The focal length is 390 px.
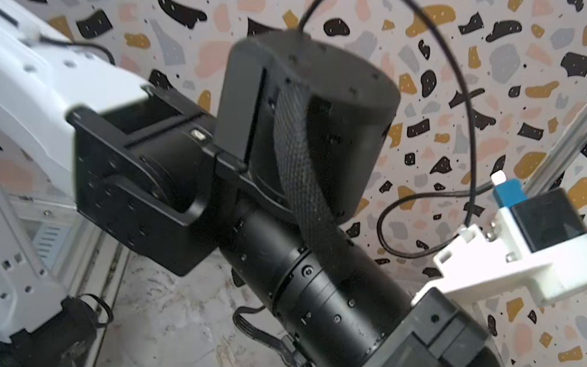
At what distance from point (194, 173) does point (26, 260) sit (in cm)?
27.7

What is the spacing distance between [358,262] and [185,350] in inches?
19.04

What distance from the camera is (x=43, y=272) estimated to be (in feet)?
1.372

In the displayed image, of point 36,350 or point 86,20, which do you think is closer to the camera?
point 36,350

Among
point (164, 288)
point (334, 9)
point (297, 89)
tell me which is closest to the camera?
point (297, 89)

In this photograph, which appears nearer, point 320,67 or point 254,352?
point 320,67

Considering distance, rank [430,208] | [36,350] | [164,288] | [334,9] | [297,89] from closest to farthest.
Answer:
1. [297,89]
2. [36,350]
3. [334,9]
4. [164,288]
5. [430,208]

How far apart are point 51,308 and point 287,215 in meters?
0.349

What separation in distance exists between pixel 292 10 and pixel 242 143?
0.461 meters

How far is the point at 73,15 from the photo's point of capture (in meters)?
0.595

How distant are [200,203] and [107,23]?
488 mm

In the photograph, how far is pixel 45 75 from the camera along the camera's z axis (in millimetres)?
232

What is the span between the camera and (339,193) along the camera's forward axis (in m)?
0.169

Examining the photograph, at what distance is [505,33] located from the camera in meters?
0.604

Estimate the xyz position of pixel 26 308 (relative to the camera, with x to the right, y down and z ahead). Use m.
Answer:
(-0.243, 0.112, 0.401)

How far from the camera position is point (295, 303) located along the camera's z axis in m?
0.185

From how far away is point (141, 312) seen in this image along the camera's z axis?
618 millimetres

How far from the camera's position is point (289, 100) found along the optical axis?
0.506 ft

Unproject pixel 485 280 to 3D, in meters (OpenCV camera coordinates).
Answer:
(0.086, 0.040, 0.161)

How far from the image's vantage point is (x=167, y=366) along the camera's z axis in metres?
0.564

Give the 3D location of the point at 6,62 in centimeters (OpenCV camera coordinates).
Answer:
(-14.1, -5.4, 23.6)

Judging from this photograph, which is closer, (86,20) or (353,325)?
(353,325)

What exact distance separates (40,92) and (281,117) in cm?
14.2
